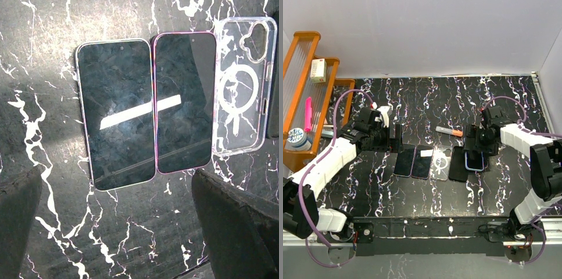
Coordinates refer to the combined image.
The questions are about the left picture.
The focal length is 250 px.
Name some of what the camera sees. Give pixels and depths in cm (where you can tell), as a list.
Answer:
- silver-rimmed phone (116,113): 24.6 cm
- pink-rimmed phone (184,101): 26.9 cm
- clear case (241,87)

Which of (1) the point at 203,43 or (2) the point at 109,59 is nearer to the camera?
(2) the point at 109,59

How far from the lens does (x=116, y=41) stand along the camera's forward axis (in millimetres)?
228

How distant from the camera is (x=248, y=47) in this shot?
0.29 metres

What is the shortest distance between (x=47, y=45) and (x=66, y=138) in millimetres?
86

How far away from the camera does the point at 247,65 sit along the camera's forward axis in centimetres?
29.6

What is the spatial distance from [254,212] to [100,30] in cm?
20.2

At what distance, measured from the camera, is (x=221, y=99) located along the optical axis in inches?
11.57

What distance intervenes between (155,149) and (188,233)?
0.13 metres

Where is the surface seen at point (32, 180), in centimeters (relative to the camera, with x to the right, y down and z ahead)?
(-5.7, 2.2, 12.9)

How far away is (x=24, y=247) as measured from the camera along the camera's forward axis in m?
0.12

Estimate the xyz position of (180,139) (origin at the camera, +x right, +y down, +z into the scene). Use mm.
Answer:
(44, 0, 280)

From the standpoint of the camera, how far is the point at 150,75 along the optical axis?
24.6 cm

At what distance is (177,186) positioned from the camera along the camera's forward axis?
30.2cm

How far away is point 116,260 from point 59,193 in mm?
115

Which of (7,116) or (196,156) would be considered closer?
(7,116)

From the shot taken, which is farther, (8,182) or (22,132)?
(22,132)

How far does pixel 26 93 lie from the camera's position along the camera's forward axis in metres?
0.21
